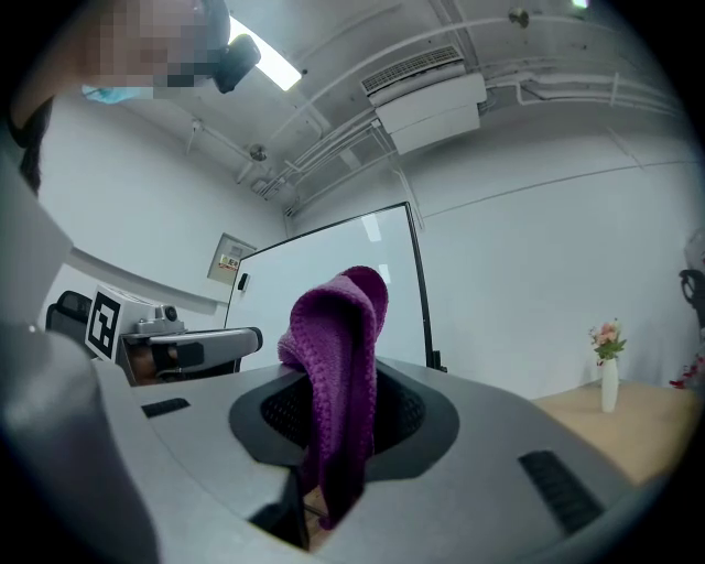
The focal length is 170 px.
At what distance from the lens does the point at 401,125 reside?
1.140 meters

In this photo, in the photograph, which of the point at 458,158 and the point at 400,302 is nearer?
the point at 400,302

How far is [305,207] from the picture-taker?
244.0 cm

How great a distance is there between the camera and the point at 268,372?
0.073 meters

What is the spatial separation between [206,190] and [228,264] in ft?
3.160

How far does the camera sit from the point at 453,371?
2.925ft

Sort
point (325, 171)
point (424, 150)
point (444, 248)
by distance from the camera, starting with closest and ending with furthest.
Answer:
point (444, 248), point (424, 150), point (325, 171)

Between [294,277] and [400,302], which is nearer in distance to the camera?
[400,302]

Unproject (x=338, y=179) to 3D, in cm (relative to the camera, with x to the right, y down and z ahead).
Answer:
(-13.9, -132.3, 207.3)

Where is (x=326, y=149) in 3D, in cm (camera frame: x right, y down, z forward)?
(-25.2, -143.5, 160.6)

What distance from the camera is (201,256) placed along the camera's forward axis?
140.1 centimetres

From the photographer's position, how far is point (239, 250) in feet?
5.887

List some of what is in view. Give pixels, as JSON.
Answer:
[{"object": "purple cloth", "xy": [339, 365]}]

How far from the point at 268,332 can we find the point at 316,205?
2.017 meters

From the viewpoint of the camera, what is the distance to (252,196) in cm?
203.0

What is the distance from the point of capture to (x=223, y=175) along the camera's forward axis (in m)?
1.668

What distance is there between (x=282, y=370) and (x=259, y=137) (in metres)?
2.468

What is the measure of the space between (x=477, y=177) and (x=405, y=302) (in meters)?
1.419
